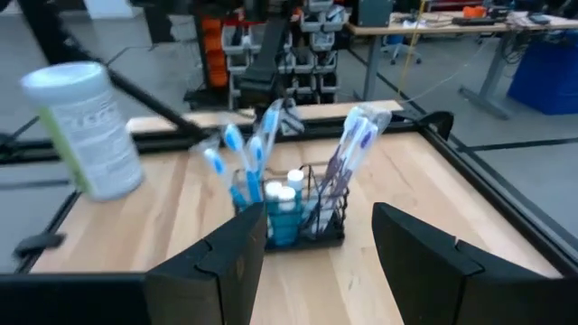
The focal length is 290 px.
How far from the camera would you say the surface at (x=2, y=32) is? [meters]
4.462 m

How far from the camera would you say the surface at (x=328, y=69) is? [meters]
2.174 m

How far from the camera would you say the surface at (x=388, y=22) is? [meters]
2.030 m

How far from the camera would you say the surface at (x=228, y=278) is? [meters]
0.063 m

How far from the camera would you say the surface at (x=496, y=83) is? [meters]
2.678 m

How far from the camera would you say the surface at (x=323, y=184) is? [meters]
0.407 m

